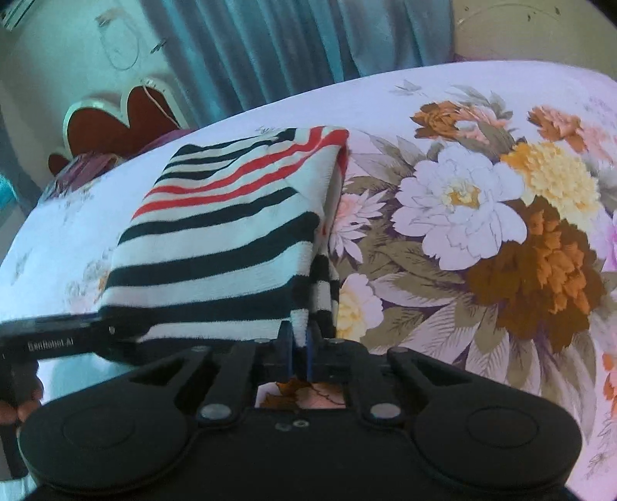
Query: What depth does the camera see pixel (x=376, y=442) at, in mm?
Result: roughly 47 millimetres
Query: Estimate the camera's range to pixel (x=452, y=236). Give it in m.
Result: roughly 0.187 metres
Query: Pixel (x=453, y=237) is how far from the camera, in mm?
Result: roughly 186 millimetres
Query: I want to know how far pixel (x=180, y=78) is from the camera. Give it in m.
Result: roughly 1.220 metres
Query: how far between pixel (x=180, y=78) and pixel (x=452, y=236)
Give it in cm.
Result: roughly 161.0 centimetres
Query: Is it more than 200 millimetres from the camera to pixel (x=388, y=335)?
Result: no
